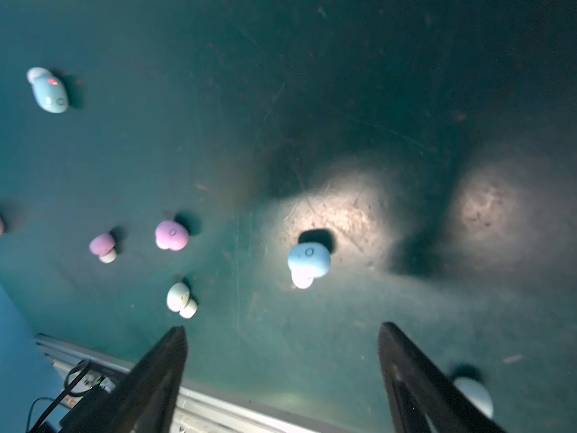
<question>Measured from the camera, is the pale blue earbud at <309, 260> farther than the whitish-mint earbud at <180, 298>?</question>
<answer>no</answer>
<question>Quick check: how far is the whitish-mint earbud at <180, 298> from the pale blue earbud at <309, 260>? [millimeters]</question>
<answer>117 millimeters</answer>
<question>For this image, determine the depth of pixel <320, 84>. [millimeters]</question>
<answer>94 millimeters</answer>
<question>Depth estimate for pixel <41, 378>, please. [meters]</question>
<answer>0.527 meters</answer>
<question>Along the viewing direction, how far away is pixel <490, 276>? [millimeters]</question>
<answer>104 millimeters</answer>
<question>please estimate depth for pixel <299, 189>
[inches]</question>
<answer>4.6 inches</answer>
